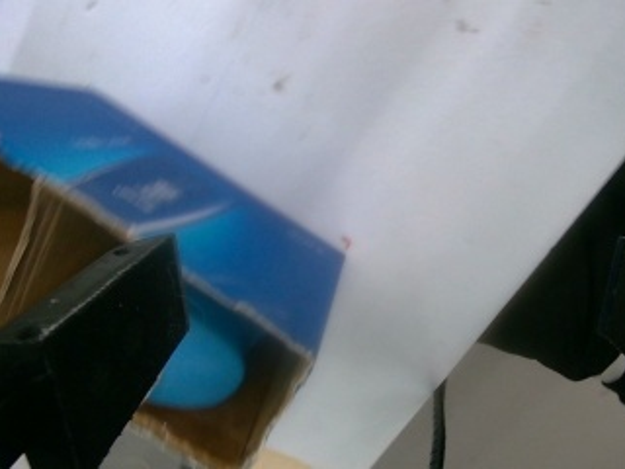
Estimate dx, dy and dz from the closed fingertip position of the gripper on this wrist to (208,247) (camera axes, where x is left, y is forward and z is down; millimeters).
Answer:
(76, 125, -1)

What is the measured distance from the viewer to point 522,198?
327mm

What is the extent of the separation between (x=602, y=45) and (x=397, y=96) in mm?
152

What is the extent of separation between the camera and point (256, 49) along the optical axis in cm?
32.8

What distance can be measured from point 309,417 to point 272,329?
0.795 feet

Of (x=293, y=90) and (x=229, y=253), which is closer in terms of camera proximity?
(x=229, y=253)

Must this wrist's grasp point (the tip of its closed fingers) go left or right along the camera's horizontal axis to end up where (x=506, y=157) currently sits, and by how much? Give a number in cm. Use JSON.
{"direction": "right", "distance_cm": 13.3}

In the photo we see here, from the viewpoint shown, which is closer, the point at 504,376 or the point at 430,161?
the point at 430,161

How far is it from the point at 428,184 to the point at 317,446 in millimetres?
277

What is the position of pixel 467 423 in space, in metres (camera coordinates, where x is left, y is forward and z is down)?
(-0.418, 1.104, 0.508)

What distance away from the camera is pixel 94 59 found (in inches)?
13.72

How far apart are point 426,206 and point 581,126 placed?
0.431ft

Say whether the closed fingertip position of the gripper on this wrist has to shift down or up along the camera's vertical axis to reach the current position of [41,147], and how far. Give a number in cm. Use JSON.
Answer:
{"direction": "up", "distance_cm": 5.2}

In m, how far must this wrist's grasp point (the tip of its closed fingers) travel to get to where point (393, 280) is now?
0.256

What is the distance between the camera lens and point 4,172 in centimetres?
30.1

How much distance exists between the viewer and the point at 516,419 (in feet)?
3.550

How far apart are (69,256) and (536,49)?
1.128 ft

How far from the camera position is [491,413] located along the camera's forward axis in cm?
108.6

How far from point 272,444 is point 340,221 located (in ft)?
0.784

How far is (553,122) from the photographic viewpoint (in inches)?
12.13

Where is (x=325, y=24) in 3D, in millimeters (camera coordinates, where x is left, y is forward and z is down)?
(-10, 316, -157)

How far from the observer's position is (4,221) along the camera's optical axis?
0.299 m

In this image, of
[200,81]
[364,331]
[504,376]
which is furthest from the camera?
[504,376]

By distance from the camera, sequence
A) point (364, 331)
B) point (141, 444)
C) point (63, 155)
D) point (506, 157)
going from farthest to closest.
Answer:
point (141, 444) → point (364, 331) → point (506, 157) → point (63, 155)

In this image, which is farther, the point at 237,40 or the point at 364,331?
the point at 364,331

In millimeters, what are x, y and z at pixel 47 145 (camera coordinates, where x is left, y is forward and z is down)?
(138, 234, -47)

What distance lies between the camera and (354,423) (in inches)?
15.93
